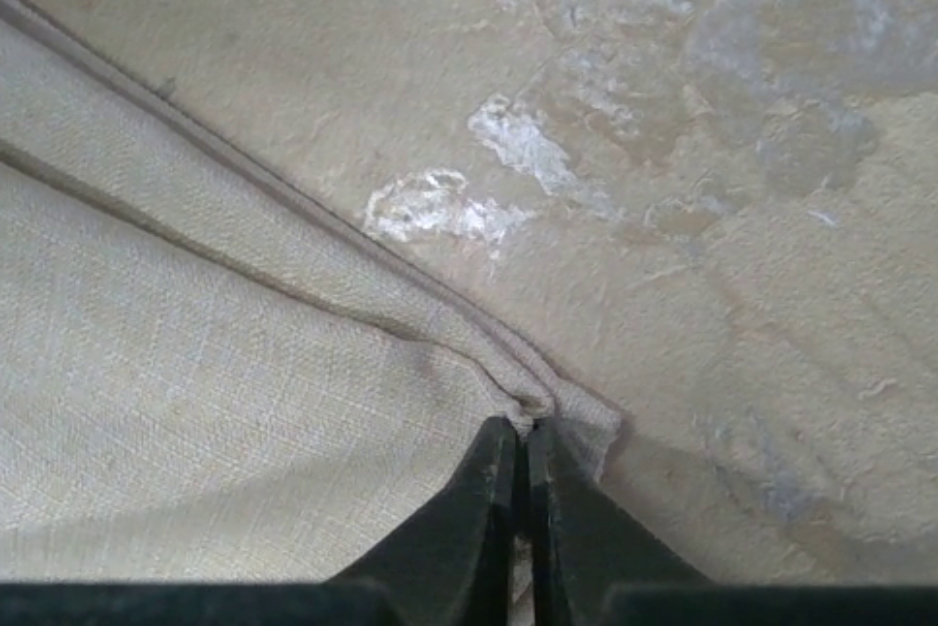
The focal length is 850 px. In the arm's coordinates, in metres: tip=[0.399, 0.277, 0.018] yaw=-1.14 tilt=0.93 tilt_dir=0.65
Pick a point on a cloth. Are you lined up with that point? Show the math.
Cloth: pixel (66, 365)
Going straight down, the gripper lands at: (533, 431)
Offset right in the picture: about -0.105 m
Offset up in the picture: about 0.012 m
Picture right, in the arm's axes = (cos(yaw), sin(yaw)) = (cos(-1.14), sin(-1.14)) = (0.418, -0.909)
Picture up, in the arm's axes = (-sin(yaw), cos(yaw)) = (0.909, 0.418)
Move = offset right * picture right + offset up * picture up = -0.105 * (0.418, -0.909) + 0.012 * (0.909, 0.418) = (-0.033, 0.100) m
New position = tip + move = (0.399, 0.277) + (-0.033, 0.100) = (0.366, 0.377) m
Distance to move = sqrt((-0.033)^2 + 0.100^2) = 0.105 m
Lined up (within 0.02 m)? 0.105 >= 0.02, so no
